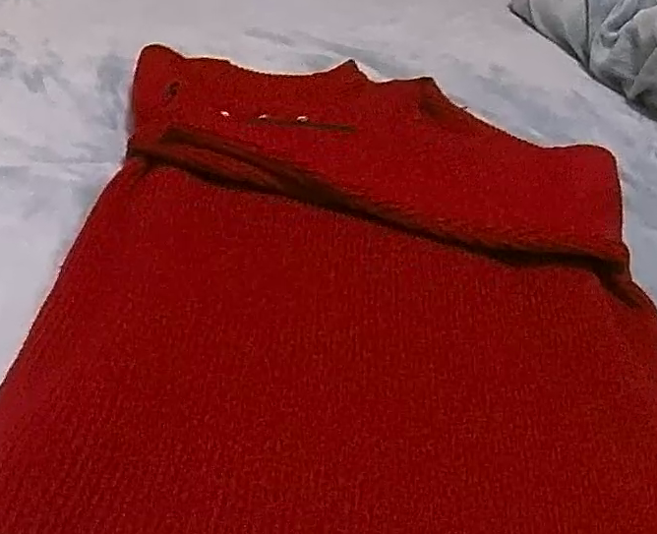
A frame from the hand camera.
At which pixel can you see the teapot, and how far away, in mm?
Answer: I'd need a view that shows the teapot, and this one doesn't.
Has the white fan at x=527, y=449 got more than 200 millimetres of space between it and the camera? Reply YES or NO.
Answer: No white fan in view, so I can't say.
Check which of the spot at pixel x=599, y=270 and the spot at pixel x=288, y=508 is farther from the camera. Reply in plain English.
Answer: The spot at pixel x=599, y=270 is further away.
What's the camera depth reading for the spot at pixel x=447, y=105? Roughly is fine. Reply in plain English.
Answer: Roughly 743 millimetres from the viewpoint.
